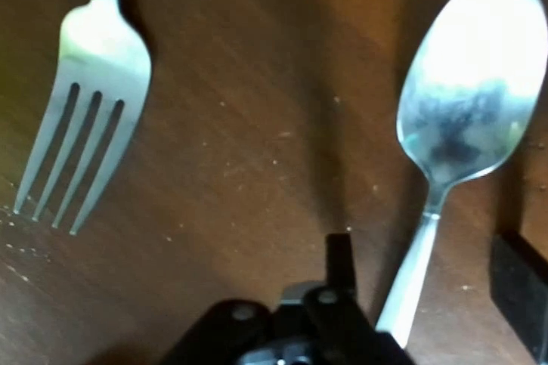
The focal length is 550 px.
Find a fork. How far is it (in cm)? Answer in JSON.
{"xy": [103, 54], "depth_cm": 15.9}
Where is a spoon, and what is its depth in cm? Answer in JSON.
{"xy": [473, 83], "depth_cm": 14.6}
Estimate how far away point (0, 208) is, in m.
0.188
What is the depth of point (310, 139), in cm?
16.4
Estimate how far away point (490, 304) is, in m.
0.178
